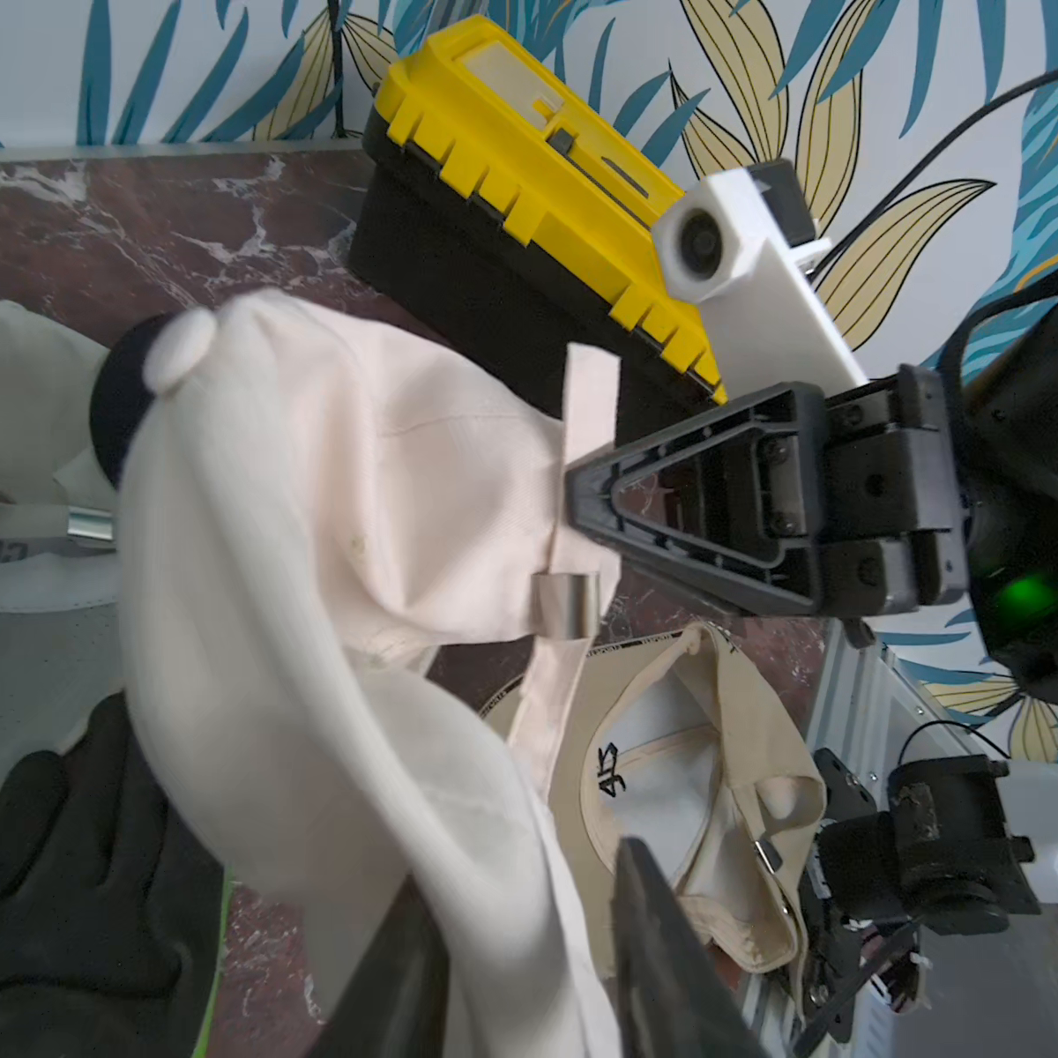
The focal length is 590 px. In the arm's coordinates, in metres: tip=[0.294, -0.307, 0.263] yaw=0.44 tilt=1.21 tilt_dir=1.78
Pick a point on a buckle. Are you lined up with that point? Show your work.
Buckle: at (569, 616)
Going straight down, the gripper lands at: (234, 972)
Error right in the image ≈ 0.023 m
Error up in the image ≈ 0.058 m
Image right, in the arm's axes = (cos(yaw), sin(yaw)) = (cos(0.44), sin(0.44)) = (0.905, 0.426)
Image up, in the arm's axes = (-sin(yaw), cos(yaw)) = (-0.426, 0.905)
Move = error right × image right + error up × image up = 0.023 × (0.905, 0.426) + 0.058 × (-0.426, 0.905) = (-0.004, 0.062) m
Target = tip + move = (0.294, -0.307) + (-0.004, 0.062) = (0.290, -0.245) m
Distance to move = √((-0.004)² + 0.062²) = 0.062 m
Lined up (within 0.02 m)? 0.062 ≥ 0.02, so no
